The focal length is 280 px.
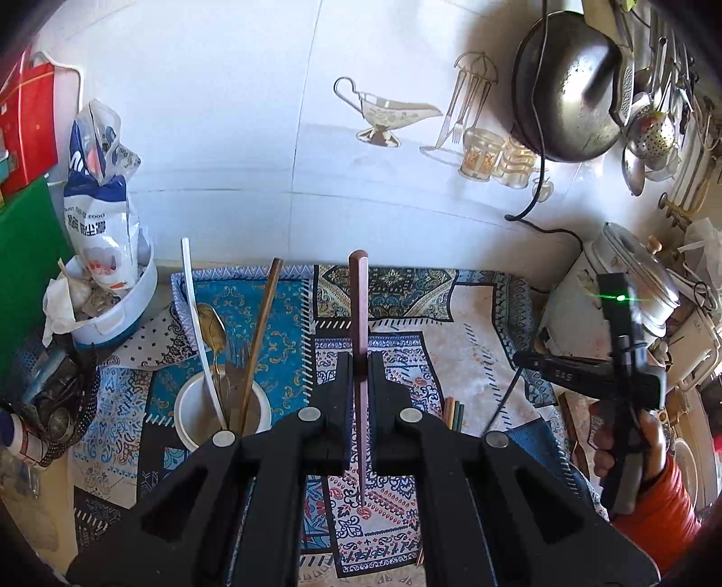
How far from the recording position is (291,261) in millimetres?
418

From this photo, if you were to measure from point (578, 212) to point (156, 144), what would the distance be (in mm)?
699

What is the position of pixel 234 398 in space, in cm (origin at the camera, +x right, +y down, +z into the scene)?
(-12.0, 10.2, 22.9)

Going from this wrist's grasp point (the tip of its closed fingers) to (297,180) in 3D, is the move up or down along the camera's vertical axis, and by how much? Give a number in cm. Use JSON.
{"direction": "up", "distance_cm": 17.6}

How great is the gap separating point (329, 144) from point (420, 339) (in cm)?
31.3

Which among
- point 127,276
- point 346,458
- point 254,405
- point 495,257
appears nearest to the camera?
point 346,458

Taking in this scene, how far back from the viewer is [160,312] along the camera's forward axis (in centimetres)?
34.4

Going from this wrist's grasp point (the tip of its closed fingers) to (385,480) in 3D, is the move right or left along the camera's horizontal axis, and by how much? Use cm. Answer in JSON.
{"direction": "right", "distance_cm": 2.8}

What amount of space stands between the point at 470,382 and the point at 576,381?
0.779ft

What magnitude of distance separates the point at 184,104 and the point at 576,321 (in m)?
0.679

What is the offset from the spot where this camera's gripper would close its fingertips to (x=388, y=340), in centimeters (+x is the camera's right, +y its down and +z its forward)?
(4.1, 4.1, 28.7)

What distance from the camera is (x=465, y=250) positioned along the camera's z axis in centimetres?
44.1

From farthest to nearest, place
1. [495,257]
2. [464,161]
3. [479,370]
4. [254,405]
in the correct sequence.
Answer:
[495,257] > [479,370] > [464,161] > [254,405]

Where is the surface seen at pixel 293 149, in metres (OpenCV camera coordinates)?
(-0.083, -0.172, 0.299)

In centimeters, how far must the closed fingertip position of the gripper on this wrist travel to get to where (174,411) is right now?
19.3

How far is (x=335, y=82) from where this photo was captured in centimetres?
24.6

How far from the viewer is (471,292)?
490mm

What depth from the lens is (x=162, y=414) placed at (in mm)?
253

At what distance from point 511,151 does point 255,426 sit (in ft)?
1.494

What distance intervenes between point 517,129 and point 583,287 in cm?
26.8

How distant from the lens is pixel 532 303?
0.492 metres

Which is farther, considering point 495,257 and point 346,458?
point 495,257

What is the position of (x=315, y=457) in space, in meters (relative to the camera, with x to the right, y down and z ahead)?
(-0.013, 0.046, 0.065)

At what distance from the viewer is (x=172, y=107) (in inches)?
8.77

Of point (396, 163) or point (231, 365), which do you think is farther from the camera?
point (396, 163)

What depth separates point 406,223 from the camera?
0.394 m

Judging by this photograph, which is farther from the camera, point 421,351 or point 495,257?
point 495,257
